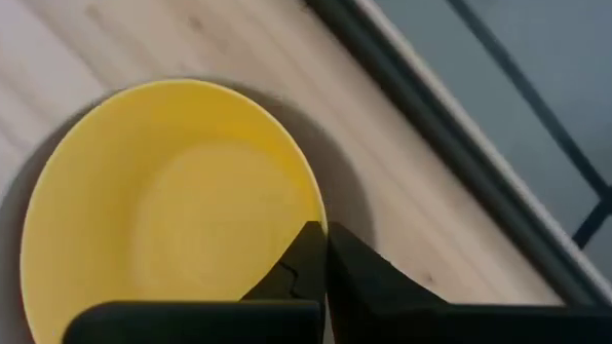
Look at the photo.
Along the viewing direction, how far away is the yellow bowl at (x=170, y=213)? -> The yellow bowl at (x=170, y=213) sits 14.6 cm from the camera.
Along the viewing direction, how far away is the spot at pixel (x=258, y=187)? -> The spot at pixel (x=258, y=187) sits 14.5 cm from the camera.
Along the viewing direction, how far away is the spot at pixel (x=326, y=241)? -> The spot at pixel (x=326, y=241) sits 8.8 cm from the camera.
Along the viewing direction, how far away is the spot at pixel (x=68, y=212)? -> The spot at pixel (x=68, y=212) sits 12.5 cm from the camera.
Along the viewing direction, how far away is the spot at pixel (x=501, y=298)? -> The spot at pixel (x=501, y=298) sits 24.8 cm from the camera.
Along the viewing direction, how far away is the spot at pixel (x=171, y=233)? -> The spot at pixel (x=171, y=233) sits 14.6 cm from the camera.
From where this photo was taken, how far away is the spot at pixel (x=509, y=6)? -> The camera's distance to the spot at pixel (x=509, y=6) comes out to 124.3 cm.
How far back from the lens is the spot at pixel (x=459, y=259)? -> The spot at pixel (x=459, y=259) lies at roughly 24.0 cm from the camera.
